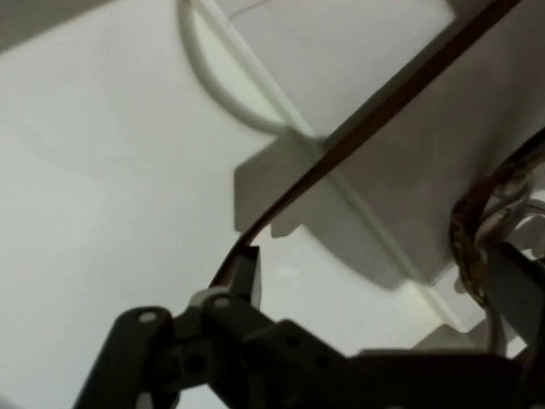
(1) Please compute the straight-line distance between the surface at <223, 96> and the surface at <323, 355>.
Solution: 0.120 meters.
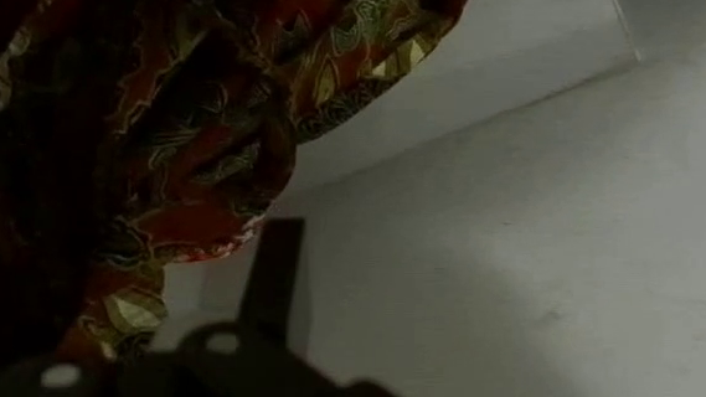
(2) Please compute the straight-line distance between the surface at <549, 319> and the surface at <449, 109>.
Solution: 0.206 meters.
